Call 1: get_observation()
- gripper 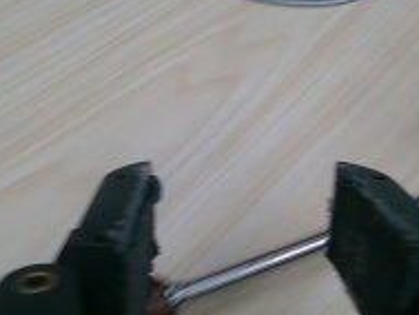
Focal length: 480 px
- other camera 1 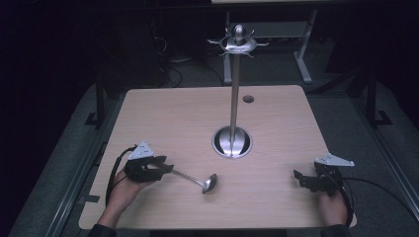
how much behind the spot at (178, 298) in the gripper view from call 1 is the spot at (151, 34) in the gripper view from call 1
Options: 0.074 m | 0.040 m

0.074 m

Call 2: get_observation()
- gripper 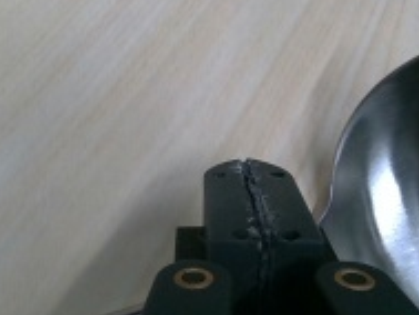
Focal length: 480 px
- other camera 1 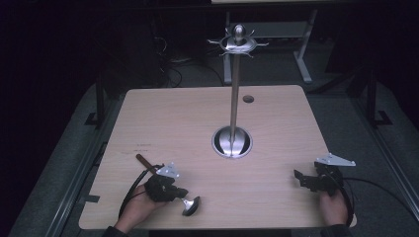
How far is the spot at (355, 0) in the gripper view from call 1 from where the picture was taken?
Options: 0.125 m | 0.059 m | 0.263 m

0.263 m

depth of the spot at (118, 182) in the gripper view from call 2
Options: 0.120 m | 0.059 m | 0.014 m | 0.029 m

0.120 m

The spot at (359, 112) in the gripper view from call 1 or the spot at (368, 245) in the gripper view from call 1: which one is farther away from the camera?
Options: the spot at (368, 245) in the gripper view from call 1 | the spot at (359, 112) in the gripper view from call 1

the spot at (359, 112) in the gripper view from call 1

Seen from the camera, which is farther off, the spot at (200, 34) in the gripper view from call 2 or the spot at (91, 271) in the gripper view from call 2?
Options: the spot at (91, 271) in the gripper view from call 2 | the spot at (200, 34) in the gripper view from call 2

the spot at (200, 34) in the gripper view from call 2

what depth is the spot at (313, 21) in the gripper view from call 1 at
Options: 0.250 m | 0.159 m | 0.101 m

0.250 m

